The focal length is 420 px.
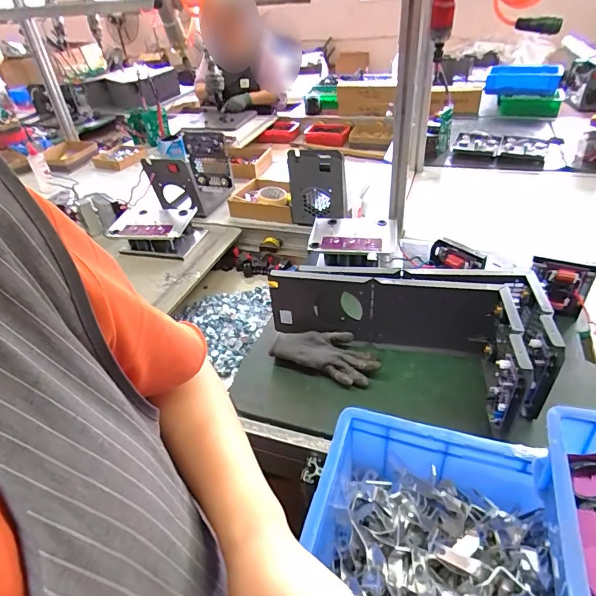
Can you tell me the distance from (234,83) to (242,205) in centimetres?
131.7

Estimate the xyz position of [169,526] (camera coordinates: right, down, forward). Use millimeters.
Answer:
(-76, 134, 245)

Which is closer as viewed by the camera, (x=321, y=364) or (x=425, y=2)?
(x=321, y=364)

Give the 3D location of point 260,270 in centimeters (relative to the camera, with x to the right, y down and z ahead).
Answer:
(-10.2, -7.4, 112.5)

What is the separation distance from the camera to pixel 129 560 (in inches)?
8.26

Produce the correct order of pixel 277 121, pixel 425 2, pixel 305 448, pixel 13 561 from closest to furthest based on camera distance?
pixel 13 561 < pixel 305 448 < pixel 425 2 < pixel 277 121

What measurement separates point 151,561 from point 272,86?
2.56m

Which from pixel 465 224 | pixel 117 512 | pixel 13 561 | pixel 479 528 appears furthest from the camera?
pixel 465 224

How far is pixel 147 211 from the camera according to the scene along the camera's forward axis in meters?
1.19

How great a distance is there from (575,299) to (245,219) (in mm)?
846

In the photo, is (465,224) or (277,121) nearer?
(465,224)

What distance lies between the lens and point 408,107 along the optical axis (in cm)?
88.2

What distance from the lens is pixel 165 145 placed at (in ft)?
5.34

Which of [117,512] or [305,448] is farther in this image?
[305,448]

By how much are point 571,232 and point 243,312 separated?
1.17 metres

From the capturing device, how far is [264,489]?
0.30m

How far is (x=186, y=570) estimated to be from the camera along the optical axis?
25.6cm

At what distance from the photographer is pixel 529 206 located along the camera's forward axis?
143.5cm

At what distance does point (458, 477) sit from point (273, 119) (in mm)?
1997

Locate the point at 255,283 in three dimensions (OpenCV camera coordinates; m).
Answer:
(-0.112, -0.040, 1.112)

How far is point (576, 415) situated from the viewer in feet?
1.24

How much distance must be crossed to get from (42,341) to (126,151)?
175.5 cm

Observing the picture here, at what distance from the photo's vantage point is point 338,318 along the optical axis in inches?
30.95
